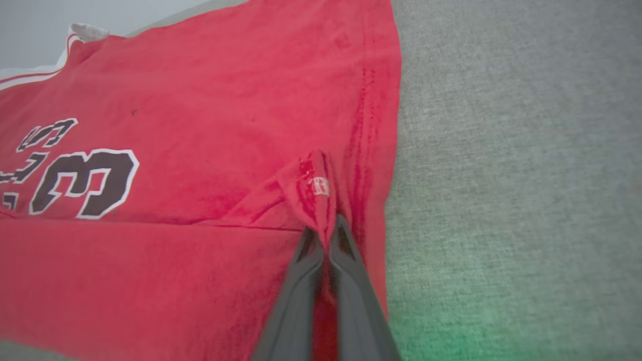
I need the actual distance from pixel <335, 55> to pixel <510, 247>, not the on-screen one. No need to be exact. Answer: Around 13 centimetres, point to point.
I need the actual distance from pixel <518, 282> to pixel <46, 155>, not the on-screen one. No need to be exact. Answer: Around 28 centimetres, point to point.
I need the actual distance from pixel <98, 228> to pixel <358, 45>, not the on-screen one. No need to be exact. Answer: Around 17 centimetres, point to point.
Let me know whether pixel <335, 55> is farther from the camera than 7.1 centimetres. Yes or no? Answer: Yes
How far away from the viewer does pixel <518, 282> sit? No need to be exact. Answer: That's 9 centimetres.
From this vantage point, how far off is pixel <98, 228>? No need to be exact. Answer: Depth: 13 centimetres.
